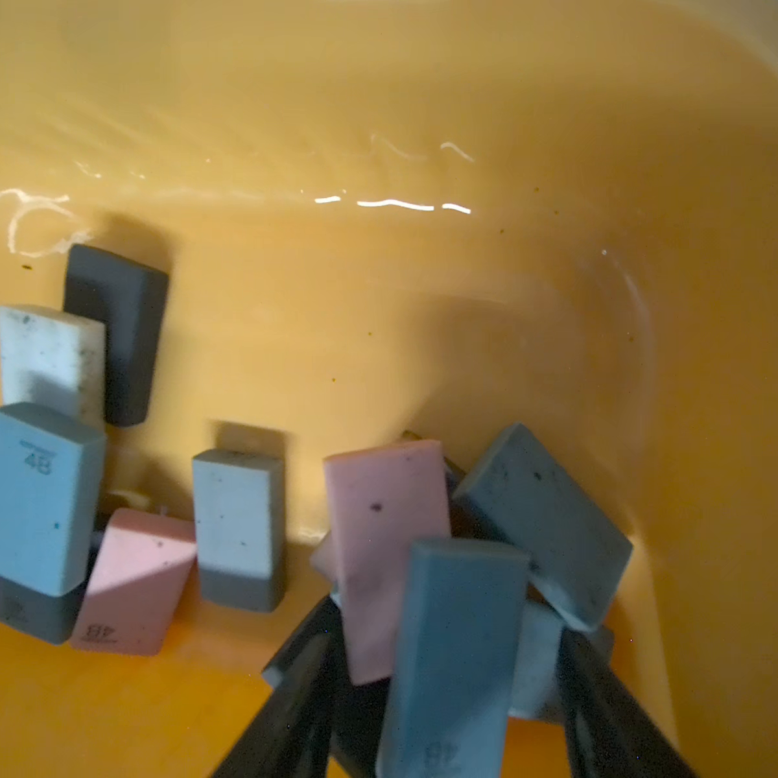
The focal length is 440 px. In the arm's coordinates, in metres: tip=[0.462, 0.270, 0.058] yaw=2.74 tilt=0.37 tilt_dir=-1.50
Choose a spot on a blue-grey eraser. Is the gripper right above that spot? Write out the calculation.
Blue-grey eraser: pixel (445, 725)
Spot straight below the gripper: (437, 652)
Gap right in the image: about 0.004 m
Gap up in the image: about -0.005 m
Image right, in the arm's axes = (cos(yaw), sin(yaw)) = (cos(2.74), sin(2.74)) = (-0.920, 0.391)
Image up, in the arm's axes = (-sin(yaw), cos(yaw)) = (-0.391, -0.920)
Move = gap right * image right + gap up * image up = 0.004 * (-0.920, 0.391) + (-0.005) * (-0.391, -0.920) = (-0.002, 0.006) m
Target = tip + move = (0.462, 0.270) + (-0.002, 0.006) = (0.460, 0.276) m
Distance to move = sqrt((-0.002)^2 + 0.006^2) = 0.006 m
Lined up (within 0.02 m)? 0.006 < 0.02, so yes
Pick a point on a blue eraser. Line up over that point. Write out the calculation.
Blue eraser: pixel (47, 452)
Spot straight below the gripper: (437, 652)
Gap right in the image: about -0.100 m
Gap up in the image: about 0.037 m
Image right, in the arm's axes = (cos(yaw), sin(yaw)) = (cos(2.74), sin(2.74)) = (-0.920, 0.391)
Image up, in the arm's axes = (-sin(yaw), cos(yaw)) = (-0.391, -0.920)
Move = gap right * image right + gap up * image up = -0.100 * (-0.920, 0.391) + 0.037 * (-0.391, -0.920) = (0.078, -0.073) m
Target = tip + move = (0.462, 0.270) + (0.078, -0.073) = (0.540, 0.197) m
Distance to move = sqrt(0.078^2 + (-0.073)^2) = 0.107 m
Lined up before moving (within 0.02 m)? 0.107 >= 0.02, so no
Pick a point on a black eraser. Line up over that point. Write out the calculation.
Black eraser: pixel (116, 290)
Spot straight below the gripper: (437, 652)
Gap right in the image: about -0.094 m
Gap up in the image: about 0.075 m
Image right, in the arm's axes = (cos(yaw), sin(yaw)) = (cos(2.74), sin(2.74)) = (-0.920, 0.391)
Image up, in the arm's axes = (-sin(yaw), cos(yaw)) = (-0.391, -0.920)
Move = gap right * image right + gap up * image up = -0.094 * (-0.920, 0.391) + 0.075 * (-0.391, -0.920) = (0.057, -0.106) m
Target = tip + move = (0.462, 0.270) + (0.057, -0.106) = (0.519, 0.164) m
Distance to move = sqrt(0.057^2 + (-0.106)^2) = 0.120 m
Lined up before moving (within 0.02 m)? 0.120 >= 0.02, so no
